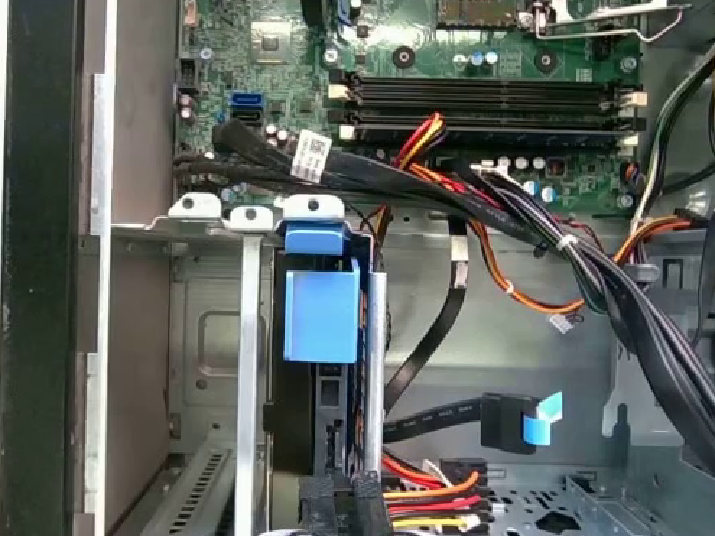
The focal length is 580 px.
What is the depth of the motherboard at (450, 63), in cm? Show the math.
Real span ~ 24.2 cm
Opposite edges: (178, 63), (640, 63)
Apparent span = 640 - 178 = 462 px
Distance from the camera = focal length * real span / apparent span = 580 * 24.2 / 462 = 30.4 cm
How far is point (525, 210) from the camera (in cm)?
24.4
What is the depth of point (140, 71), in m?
0.251
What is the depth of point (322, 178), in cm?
23.5
